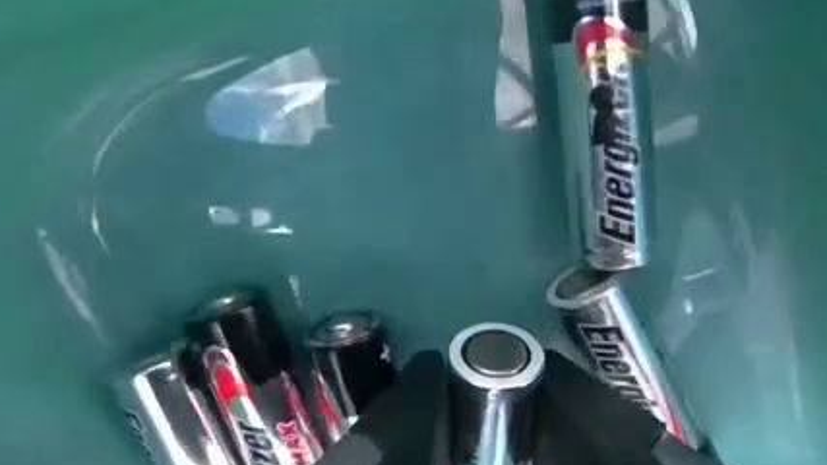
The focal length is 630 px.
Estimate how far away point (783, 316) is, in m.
0.117
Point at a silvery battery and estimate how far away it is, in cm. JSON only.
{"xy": [169, 413], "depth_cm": 10.1}
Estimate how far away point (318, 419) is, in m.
0.107
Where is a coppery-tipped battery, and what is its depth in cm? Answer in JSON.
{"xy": [345, 341], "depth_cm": 10.0}
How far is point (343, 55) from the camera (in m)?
0.096
